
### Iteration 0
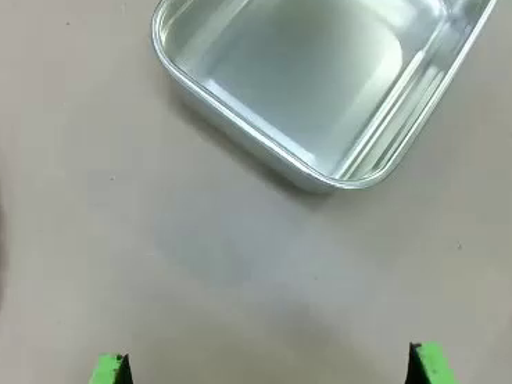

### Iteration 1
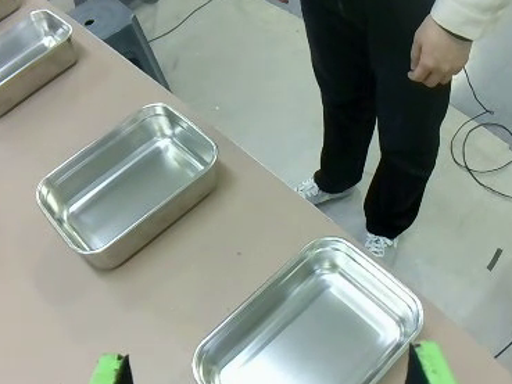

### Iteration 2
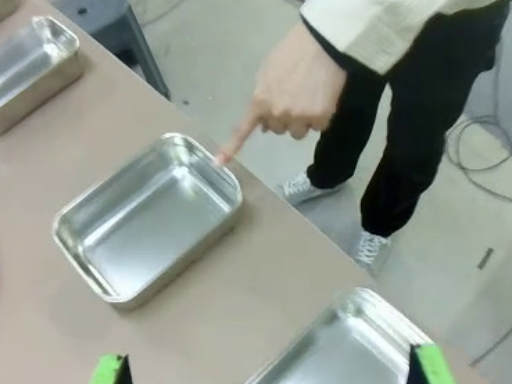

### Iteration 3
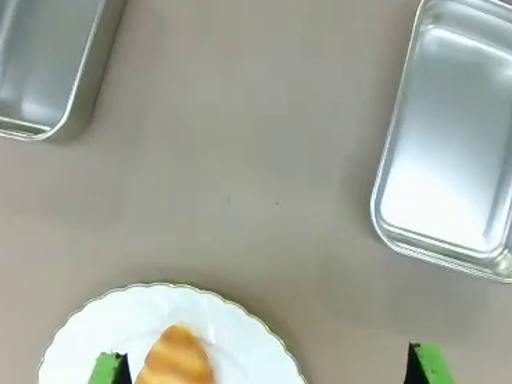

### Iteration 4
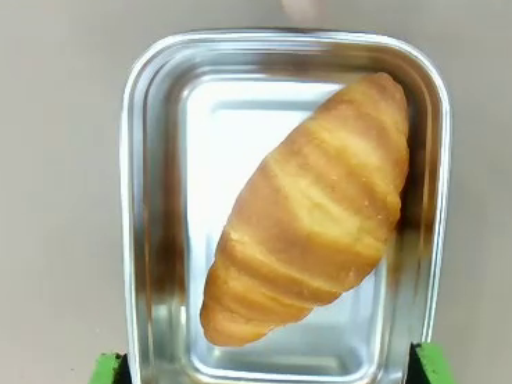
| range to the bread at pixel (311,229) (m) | 0.199 |
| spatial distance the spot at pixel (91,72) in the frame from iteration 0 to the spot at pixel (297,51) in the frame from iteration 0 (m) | 0.115 |
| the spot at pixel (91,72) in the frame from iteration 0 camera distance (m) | 0.258 |
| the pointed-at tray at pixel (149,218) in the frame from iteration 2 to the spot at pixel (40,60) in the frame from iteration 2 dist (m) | 0.348 |
